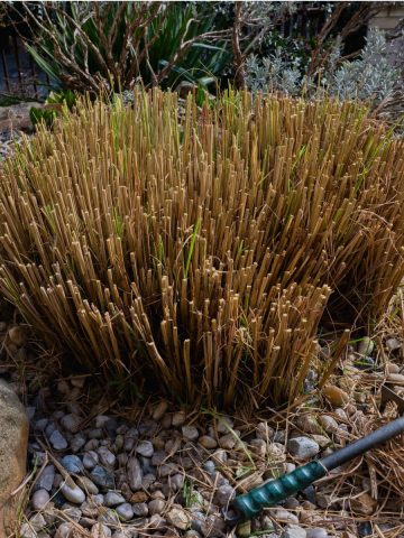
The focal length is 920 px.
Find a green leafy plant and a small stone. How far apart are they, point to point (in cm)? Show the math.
Green leafy plant: at (53, 107), depth ≈ 237.0 cm
Small stone: at (135, 473), depth ≈ 125.2 cm
Difference across the image ≈ 75.6 cm
Depth difference = 237.0 - 125.2 = 111.8 cm
Total distance = √(difference across the image² + depth difference²) = √(75.6² + 111.8²) = 135.0 cm
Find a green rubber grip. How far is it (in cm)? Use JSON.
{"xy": [276, 490], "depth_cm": 118.6}
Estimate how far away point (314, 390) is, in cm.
133.8
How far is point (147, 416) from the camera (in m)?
1.325
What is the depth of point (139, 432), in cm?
130.5
